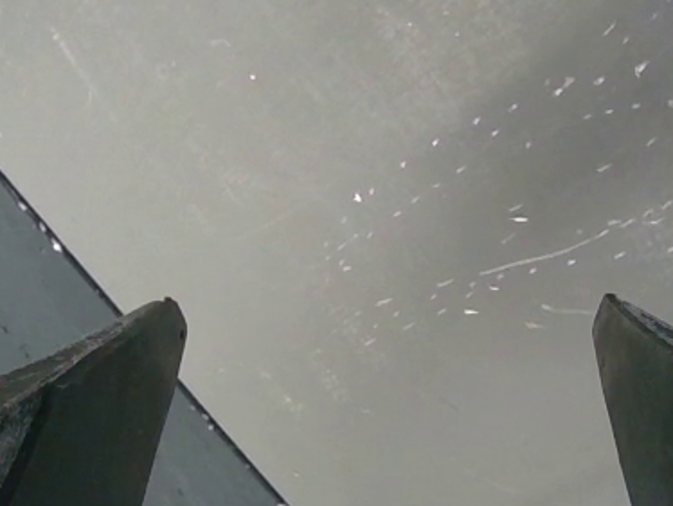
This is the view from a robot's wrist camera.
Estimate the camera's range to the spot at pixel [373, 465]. ~30.2 centimeters
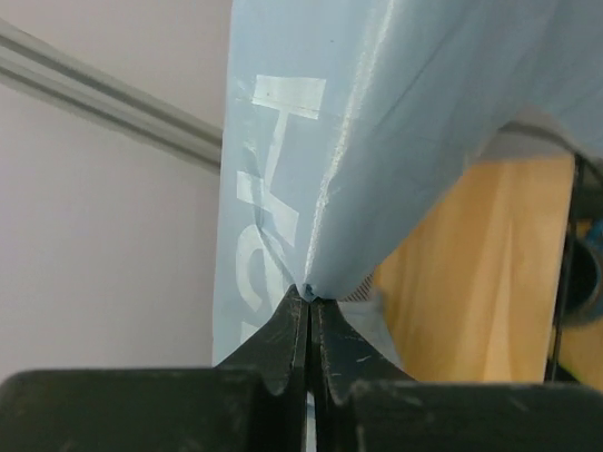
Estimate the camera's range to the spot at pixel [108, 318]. ~32.5 centimeters
